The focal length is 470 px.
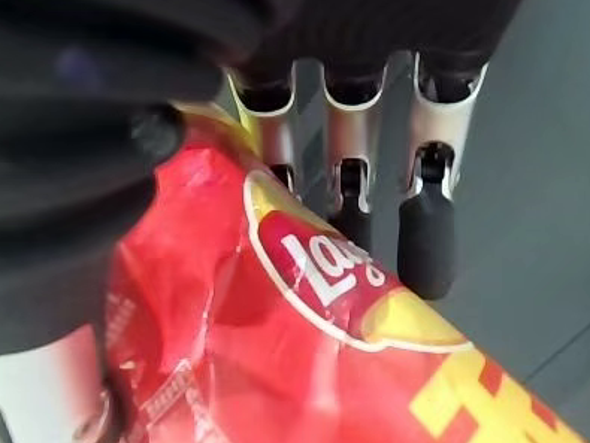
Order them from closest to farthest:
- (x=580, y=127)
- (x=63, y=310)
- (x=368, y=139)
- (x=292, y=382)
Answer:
(x=63, y=310), (x=292, y=382), (x=368, y=139), (x=580, y=127)

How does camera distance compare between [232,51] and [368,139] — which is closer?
[232,51]

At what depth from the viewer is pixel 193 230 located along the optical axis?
0.10m

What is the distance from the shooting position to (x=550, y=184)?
15.36 inches

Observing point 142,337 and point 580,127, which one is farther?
point 580,127

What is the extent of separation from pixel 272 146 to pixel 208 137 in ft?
0.08

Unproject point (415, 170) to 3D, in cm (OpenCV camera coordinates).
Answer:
(3.3, -1.4, 12.8)

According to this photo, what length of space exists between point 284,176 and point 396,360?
69 millimetres

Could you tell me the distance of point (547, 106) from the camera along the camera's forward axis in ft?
1.28

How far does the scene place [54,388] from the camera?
0.255ft

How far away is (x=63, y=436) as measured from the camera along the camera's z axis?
86 millimetres

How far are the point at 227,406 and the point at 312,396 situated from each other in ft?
0.06

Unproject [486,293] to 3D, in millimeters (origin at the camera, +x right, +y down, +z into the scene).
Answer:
(171, 64, 411)

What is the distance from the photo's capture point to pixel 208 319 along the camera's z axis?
0.311 feet

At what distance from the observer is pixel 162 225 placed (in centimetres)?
9.9

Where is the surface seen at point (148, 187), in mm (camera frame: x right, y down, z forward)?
(-21, -5, 69)

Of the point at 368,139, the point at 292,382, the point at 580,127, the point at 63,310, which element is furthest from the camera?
the point at 580,127

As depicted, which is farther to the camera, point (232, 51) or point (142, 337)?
point (142, 337)

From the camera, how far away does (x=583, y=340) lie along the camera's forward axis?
385 millimetres

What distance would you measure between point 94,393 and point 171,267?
0.090 feet

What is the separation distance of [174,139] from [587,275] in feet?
1.36

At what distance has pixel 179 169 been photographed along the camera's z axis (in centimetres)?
10.9
